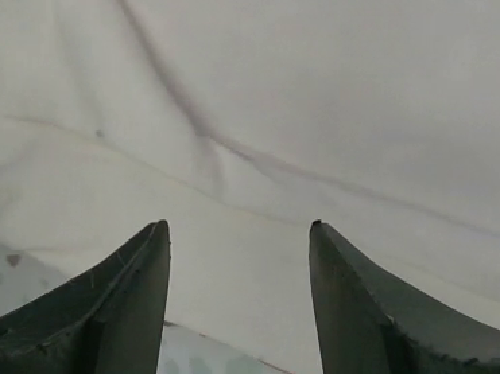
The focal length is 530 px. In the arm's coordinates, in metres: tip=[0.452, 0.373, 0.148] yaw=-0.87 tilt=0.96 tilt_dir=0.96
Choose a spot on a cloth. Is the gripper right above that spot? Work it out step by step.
Cloth: pixel (241, 42)
Spot straight below the gripper: (328, 216)
Offset right in the image ≈ -0.045 m
Offset up in the image ≈ 0.093 m
Image right, in the arm's axes = (cos(yaw), sin(yaw)) = (cos(-0.87), sin(-0.87)) = (0.645, -0.764)
Image up, in the arm's axes = (-sin(yaw), cos(yaw)) = (0.764, 0.645)
Move = offset right × image right + offset up × image up = -0.045 × (0.645, -0.764) + 0.093 × (0.764, 0.645) = (0.042, 0.094) m
Target = tip + move = (0.452, 0.373) + (0.042, 0.094) = (0.494, 0.467) m
Distance to move = √(0.042² + 0.094²) = 0.103 m
Lined up (within 0.02 m)? 0.103 ≥ 0.02, so no
